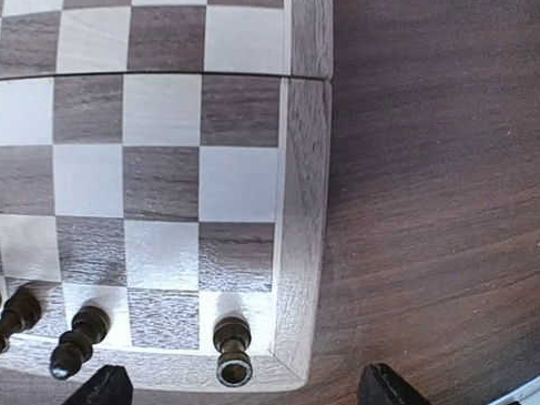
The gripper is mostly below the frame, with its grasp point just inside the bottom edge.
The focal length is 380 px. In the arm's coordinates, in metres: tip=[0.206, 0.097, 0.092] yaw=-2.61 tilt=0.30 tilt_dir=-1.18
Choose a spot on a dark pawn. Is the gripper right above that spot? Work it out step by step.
Dark pawn: at (91, 323)
Where the gripper would land: (237, 300)
Gap right in the image: about -0.060 m
Gap up in the image: about -0.006 m
Image right, in the arm's axes = (cos(yaw), sin(yaw)) = (cos(-2.61), sin(-2.61)) = (-0.862, -0.507)
Image up, in the arm's axes = (-sin(yaw), cos(yaw)) = (0.507, -0.862)
Move = gap right * image right + gap up * image up = -0.060 * (-0.862, -0.507) + (-0.006) * (0.507, -0.862) = (0.049, 0.036) m
New position = tip + move = (0.206, 0.097) + (0.049, 0.036) = (0.255, 0.133) m
Length of the move = sqrt(0.049^2 + 0.036^2) = 0.061 m
Lined up (within 0.02 m)? 0.061 >= 0.02, so no
